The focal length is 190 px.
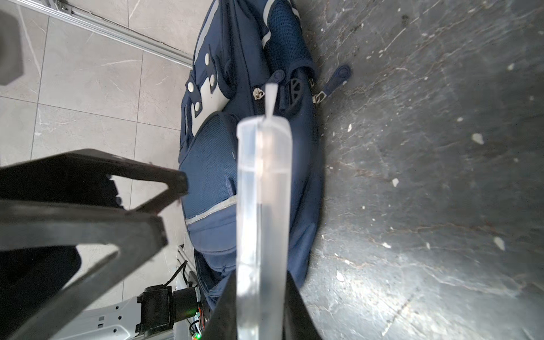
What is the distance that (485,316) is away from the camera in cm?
10.8

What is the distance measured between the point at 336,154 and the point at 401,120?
0.061m

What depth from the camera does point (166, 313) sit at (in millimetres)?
418

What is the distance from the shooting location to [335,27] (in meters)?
0.207

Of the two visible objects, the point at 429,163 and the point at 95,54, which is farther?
the point at 95,54

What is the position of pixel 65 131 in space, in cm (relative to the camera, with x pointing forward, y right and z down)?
(60.2, -61.9, -11.3)

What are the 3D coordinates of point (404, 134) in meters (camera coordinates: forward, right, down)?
(0.147, 0.110, -0.026)

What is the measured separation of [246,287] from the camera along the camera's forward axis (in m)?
0.073

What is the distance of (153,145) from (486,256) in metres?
0.840

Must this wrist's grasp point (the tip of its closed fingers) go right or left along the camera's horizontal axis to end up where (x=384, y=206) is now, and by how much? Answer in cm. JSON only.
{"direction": "right", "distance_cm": 10.1}

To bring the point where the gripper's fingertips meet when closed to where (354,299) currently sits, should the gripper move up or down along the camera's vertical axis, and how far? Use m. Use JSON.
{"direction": "down", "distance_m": 0.058}

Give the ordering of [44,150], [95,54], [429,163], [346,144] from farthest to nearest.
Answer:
[95,54] > [44,150] > [346,144] > [429,163]

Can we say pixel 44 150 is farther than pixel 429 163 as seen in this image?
Yes

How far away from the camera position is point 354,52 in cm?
18.5

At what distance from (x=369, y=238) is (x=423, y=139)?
84 millimetres

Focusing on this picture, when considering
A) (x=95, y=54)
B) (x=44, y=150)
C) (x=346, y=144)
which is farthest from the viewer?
(x=95, y=54)

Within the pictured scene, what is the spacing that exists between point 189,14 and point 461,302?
32.88 inches

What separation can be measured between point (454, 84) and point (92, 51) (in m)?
0.932

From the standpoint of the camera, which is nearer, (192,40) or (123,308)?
(123,308)

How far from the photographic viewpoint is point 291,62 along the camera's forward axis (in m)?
0.194

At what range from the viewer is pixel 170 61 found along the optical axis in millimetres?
781

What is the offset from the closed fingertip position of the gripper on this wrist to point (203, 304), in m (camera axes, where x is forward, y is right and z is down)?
(0.360, -0.138, 0.251)

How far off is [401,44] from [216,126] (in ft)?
0.618

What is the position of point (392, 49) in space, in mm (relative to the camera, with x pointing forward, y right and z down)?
(157, 109, -93)

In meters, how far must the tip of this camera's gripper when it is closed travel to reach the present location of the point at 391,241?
0.116

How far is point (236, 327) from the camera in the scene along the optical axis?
71mm

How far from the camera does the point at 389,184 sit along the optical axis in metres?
0.153
